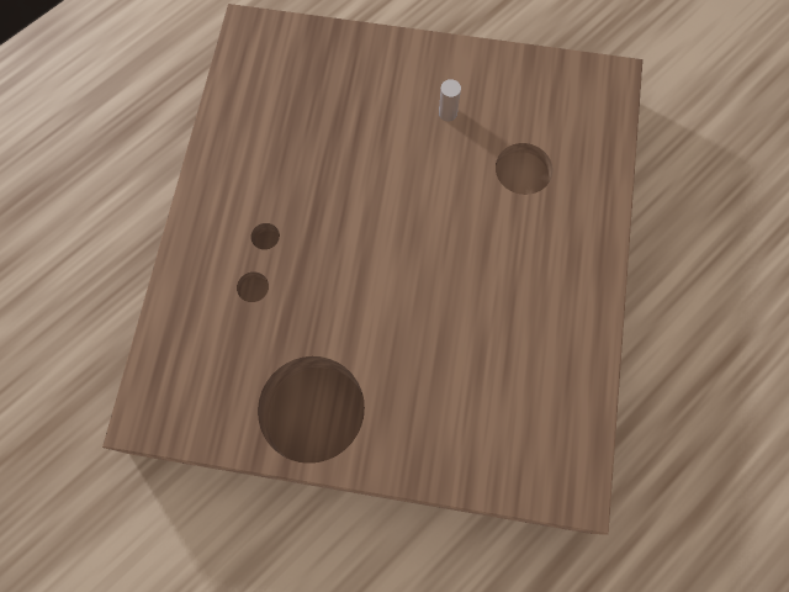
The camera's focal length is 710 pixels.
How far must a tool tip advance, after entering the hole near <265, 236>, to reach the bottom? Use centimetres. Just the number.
0.8
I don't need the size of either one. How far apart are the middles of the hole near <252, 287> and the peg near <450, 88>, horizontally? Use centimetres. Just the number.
9.9
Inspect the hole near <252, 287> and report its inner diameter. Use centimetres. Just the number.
1.1
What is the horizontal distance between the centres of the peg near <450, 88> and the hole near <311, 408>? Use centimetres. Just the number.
12.2
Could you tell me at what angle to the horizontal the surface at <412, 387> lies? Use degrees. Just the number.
0
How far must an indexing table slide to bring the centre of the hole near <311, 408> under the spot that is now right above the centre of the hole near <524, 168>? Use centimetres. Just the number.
11.7
